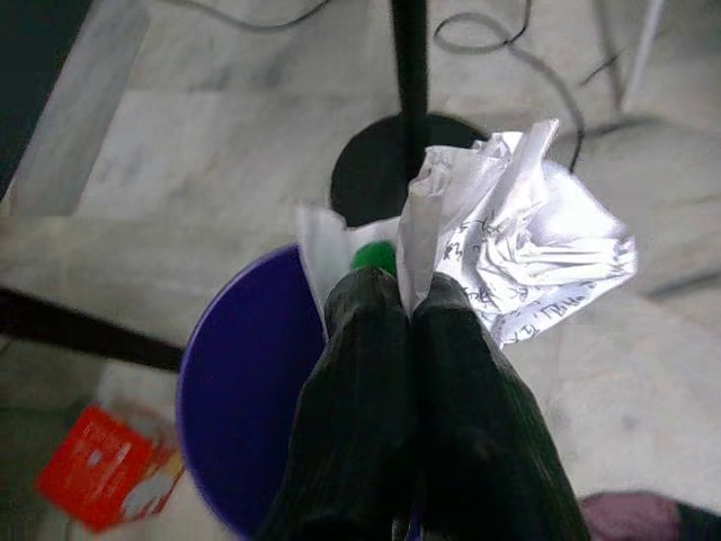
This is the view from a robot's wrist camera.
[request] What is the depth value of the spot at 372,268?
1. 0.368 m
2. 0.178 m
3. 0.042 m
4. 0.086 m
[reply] 4
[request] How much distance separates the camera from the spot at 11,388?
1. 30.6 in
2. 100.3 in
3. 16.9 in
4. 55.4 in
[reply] 1
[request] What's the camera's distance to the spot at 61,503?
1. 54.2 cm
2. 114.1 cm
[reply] 1
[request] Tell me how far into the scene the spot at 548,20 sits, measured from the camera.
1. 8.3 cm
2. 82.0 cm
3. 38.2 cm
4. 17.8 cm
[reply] 2
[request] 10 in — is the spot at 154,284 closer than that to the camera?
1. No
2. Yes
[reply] 1
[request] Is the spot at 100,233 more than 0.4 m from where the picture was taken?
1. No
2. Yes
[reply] 2
